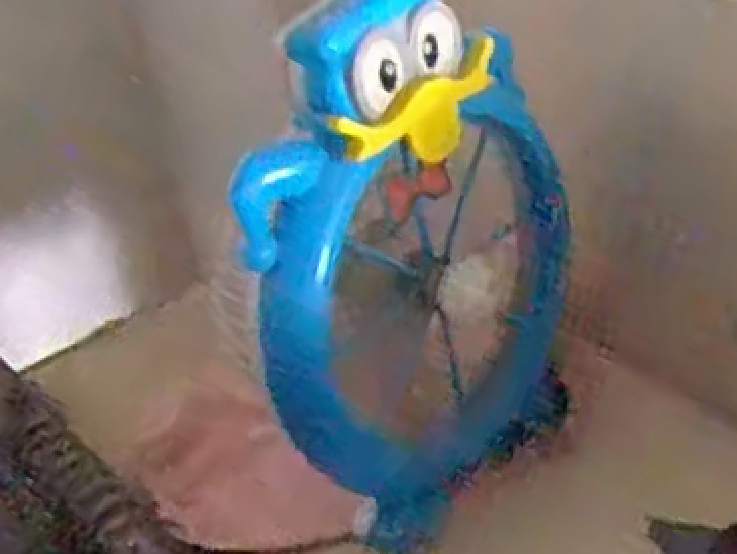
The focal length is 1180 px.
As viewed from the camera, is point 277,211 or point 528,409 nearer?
point 277,211

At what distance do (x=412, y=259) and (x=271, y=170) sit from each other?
12.2 centimetres

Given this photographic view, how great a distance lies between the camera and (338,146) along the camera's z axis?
1.850 ft

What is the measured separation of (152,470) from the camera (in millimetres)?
718

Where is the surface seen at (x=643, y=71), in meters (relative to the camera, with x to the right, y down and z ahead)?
(0.217, -0.162, 0.922)

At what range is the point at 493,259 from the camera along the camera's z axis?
67.9 centimetres

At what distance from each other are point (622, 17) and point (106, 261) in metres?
0.617

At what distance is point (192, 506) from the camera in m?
0.712

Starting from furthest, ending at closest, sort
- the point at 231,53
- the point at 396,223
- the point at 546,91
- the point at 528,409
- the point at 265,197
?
the point at 231,53
the point at 546,91
the point at 528,409
the point at 396,223
the point at 265,197

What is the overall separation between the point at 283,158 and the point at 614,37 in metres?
0.425

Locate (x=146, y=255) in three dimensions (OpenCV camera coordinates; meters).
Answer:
(-0.240, -0.023, 1.282)

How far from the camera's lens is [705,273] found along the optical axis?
0.724 meters

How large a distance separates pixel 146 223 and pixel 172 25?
8.86 inches

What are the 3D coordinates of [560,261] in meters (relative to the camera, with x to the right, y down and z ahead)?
(0.114, -0.009, 0.698)

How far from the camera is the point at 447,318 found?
67.2 cm

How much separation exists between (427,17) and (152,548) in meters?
0.308

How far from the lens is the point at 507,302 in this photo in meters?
0.690

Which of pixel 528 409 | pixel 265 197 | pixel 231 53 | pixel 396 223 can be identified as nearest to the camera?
pixel 265 197

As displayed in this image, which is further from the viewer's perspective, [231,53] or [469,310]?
[231,53]

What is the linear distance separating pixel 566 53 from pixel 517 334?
27.5 cm

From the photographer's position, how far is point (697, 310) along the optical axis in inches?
28.44

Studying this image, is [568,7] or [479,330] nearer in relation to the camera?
[479,330]

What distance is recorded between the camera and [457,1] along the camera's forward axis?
2.662 ft
